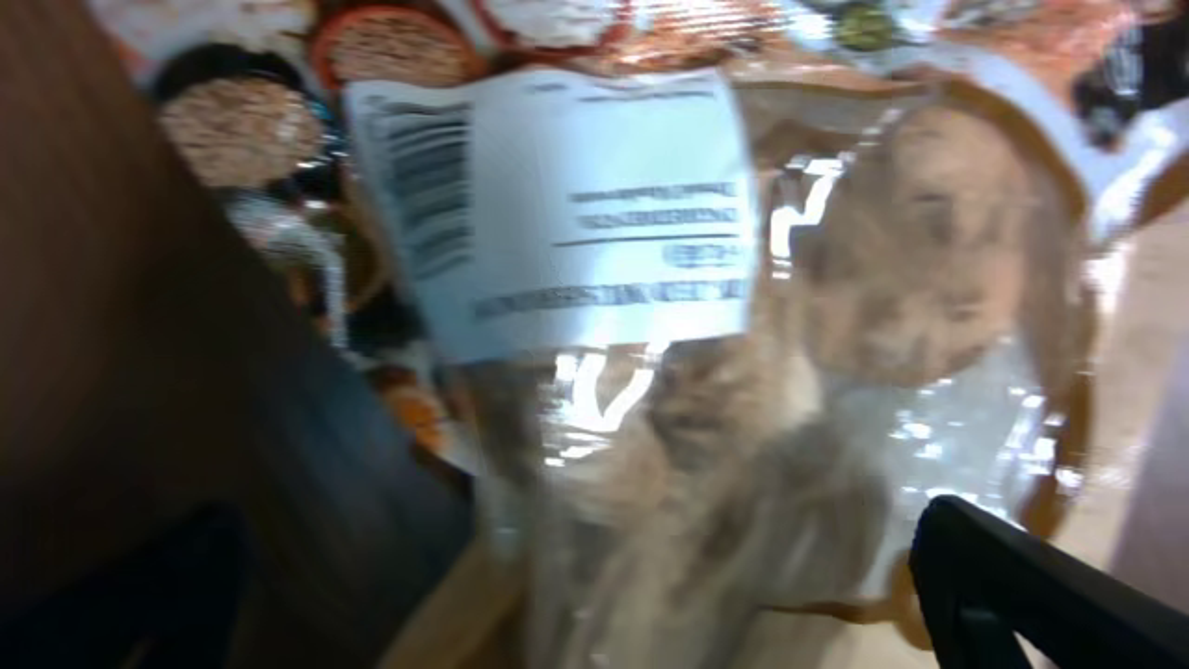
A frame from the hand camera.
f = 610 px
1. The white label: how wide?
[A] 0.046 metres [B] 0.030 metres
A
